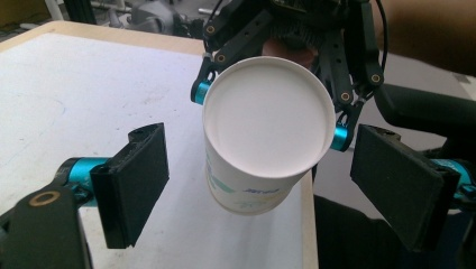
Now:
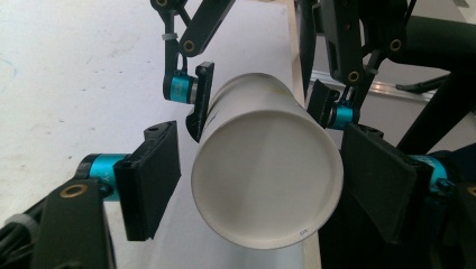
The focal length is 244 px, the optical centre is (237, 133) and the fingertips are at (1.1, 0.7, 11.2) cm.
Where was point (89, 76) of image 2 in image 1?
[123, 118]
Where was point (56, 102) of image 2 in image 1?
[93, 137]
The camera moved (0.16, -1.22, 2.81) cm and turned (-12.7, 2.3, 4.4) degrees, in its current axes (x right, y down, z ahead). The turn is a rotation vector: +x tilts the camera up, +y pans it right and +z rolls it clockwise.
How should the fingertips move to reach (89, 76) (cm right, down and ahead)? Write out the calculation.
Match in image 1: (123, 118)
Lens distortion: small, but there's too little parallax to triangulate reliably
Estimated depth ≈ 26.6 cm
Right of the camera ≈ -16.3 cm
Down from the camera ≈ -6.2 cm
From the fingertips = (right, down, depth) − fingertips = (-16.3, -6.2, 26.6) − (1.1, 0.7, 11.2) = (-17.4, -6.9, 15.4) cm
Would closing now pinch that exact spot? no
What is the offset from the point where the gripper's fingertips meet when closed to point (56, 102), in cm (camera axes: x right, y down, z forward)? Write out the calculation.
Match in image 1: (93, 137)
Lens distortion: small
With the camera's turn undone = (93, 137) rotated by (12.7, -2.3, -4.4) degrees = (76, 94)
Disparity in x = 76 − 56 = 20 px
Pixels from centre = 76 − 237 = -161 px
Depth = (focal length × move right − pixels from centre × move ahead) / disparity = (244 × 0.16 − (-161) × 2.81) / 20 = (39.04 − (-452.41)) / 20 = 491.45 / 20 = 24.6 cm
Right of the camera ≈ -18.4 cm
Down from the camera ≈ -3.1 cm
From the fingertips = (right, down, depth) − fingertips = (-18.4, -3.1, 24.6) − (1.1, 0.7, 11.2) = (-19.5, -3.8, 13.4) cm
Would closing now pinch that exact spot? no
